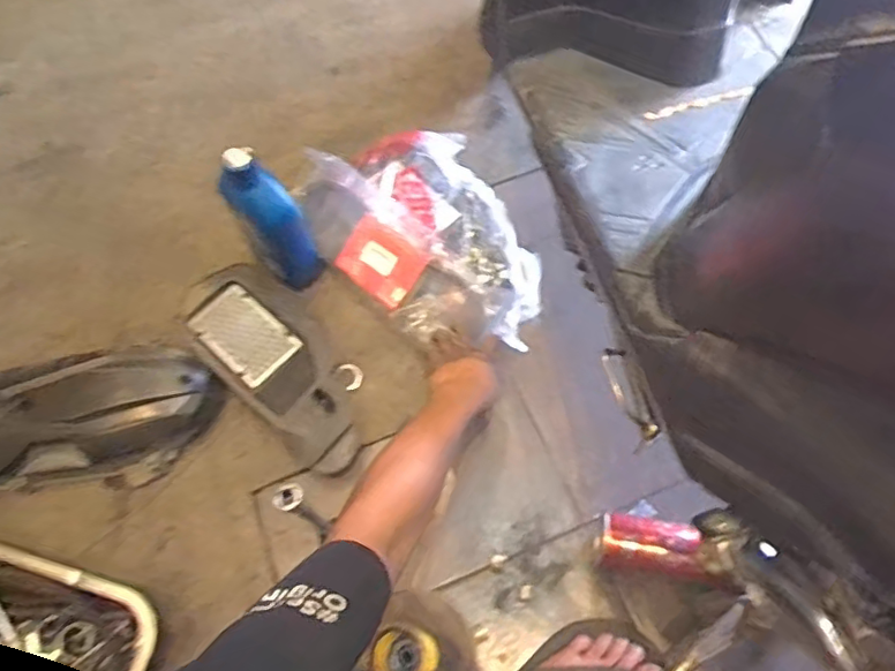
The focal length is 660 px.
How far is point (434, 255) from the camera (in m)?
0.943
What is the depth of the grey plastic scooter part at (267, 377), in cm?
90.9
